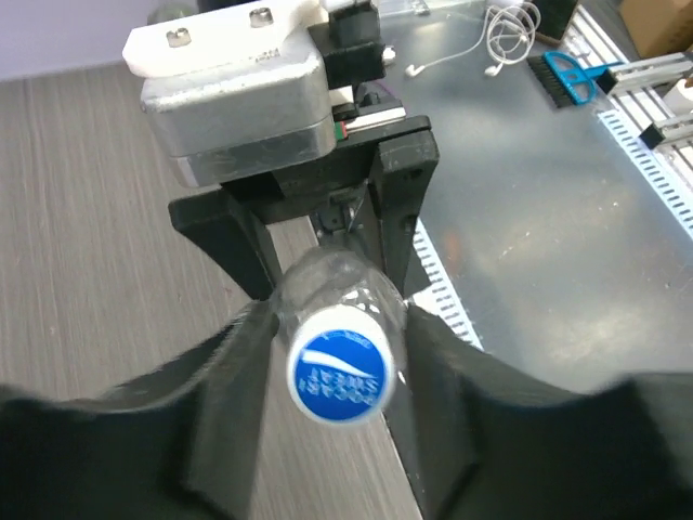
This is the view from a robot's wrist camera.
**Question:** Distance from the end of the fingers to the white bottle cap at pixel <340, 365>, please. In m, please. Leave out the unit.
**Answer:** 0.039

